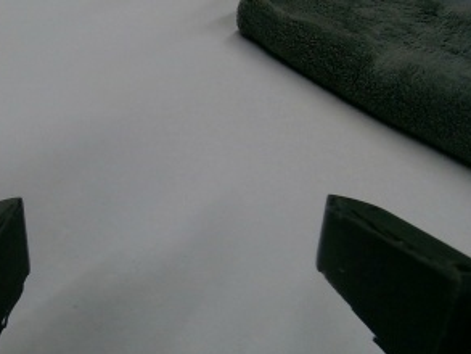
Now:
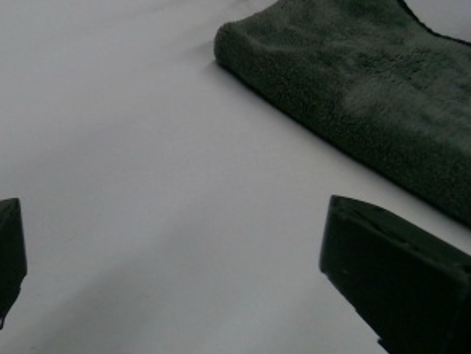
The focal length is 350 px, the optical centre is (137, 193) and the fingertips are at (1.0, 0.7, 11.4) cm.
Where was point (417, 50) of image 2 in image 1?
[451, 17]
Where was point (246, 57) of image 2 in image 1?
[270, 26]
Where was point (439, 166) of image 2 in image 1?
[469, 134]
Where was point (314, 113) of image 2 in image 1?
[339, 83]
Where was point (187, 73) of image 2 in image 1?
[208, 46]
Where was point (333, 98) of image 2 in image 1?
[359, 65]
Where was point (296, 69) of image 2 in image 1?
[321, 36]
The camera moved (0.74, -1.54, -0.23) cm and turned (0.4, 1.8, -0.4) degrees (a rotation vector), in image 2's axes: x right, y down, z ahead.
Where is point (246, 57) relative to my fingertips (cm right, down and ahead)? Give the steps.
In image 1: (270, 26)
Lens distortion: small
With the camera's turn undone = (270, 26) rotated by (-0.4, -1.8, 0.4) degrees = (258, 32)
Disparity in y = 32 - 57 = -25 px
Pixels from centre = 32 - 193 = -161 px
Depth = (focal length × move down - pixels from centre × move ahead) / disparity = (350 × (-1.54) - (-161) × (-0.23)) / (-25) = (-539 - 37.03) / (-25) = -576.03 / (-25) = 23.0 cm
Right of the camera = (x - centre x) × depth / focal length = (246 - 137) × 23.0 / 350 = 7.2 cm
Down from the camera = (y - centre y) × depth / focal length = (57 - 193) × 23.0 / 350 = -8.9 cm
Offset = (right, down, depth) - fingertips = (7.2, -8.9, 23.0) - (1.0, 0.7, 11.4) = (6.2, -9.6, 11.6) cm
Would closing now pinch that exact spot? no
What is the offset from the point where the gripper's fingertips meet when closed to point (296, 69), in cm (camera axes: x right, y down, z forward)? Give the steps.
In image 1: (321, 36)
Lens distortion: small
With the camera's turn undone = (321, 36) rotated by (-0.4, -1.8, 0.4) degrees = (308, 43)
Disparity in y = 43 - 69 = -26 px
Pixels from centre = 43 - 193 = -150 px
Depth = (focal length × move down - pixels from centre × move ahead) / disparity = (350 × (-1.54) - (-150) × (-0.23)) / (-26) = (-539 - 34.5) / (-26) = -573.5 / (-26) = 22.1 cm
Right of the camera = (x - centre x) × depth / focal length = (296 - 137) × 22.1 / 350 = 10.0 cm
Down from the camera = (y - centre y) × depth / focal length = (69 - 193) × 22.1 / 350 = -7.8 cm
Offset = (right, down, depth) - fingertips = (10.0, -7.8, 22.1) - (1.0, 0.7, 11.4) = (9.0, -8.5, 10.7) cm
Would closing now pinch that exact spot? no
